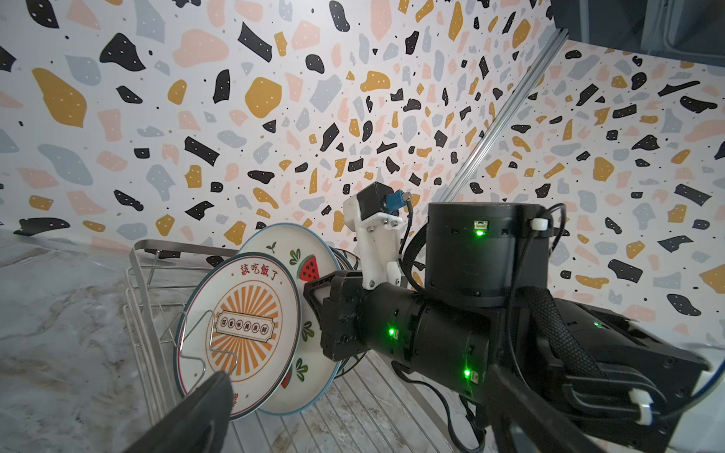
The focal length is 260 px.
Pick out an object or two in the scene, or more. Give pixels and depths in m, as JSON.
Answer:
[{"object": "sunburst plate", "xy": [249, 327], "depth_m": 0.313}, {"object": "blue-edged watermelon plate", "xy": [310, 269], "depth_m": 0.312}]

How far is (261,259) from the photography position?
339 millimetres

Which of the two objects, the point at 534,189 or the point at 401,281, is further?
the point at 534,189

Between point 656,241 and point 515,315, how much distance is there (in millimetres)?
705

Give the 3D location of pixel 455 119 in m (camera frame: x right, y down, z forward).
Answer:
(0.263, -0.280, 0.752)

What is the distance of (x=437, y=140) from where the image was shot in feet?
2.464

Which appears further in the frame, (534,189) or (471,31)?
(534,189)

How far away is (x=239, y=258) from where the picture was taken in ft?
1.141

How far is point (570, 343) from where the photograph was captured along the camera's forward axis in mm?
146

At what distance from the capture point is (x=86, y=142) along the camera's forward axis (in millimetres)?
362

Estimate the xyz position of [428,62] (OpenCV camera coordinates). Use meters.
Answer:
(0.152, -0.351, 0.615)

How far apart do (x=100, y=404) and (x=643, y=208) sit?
1017 mm

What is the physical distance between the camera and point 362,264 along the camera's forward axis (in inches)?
9.33

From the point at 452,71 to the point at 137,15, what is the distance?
2.028ft

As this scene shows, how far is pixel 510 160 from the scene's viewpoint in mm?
813

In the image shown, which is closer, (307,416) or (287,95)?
(307,416)

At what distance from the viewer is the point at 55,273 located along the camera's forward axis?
0.331 m
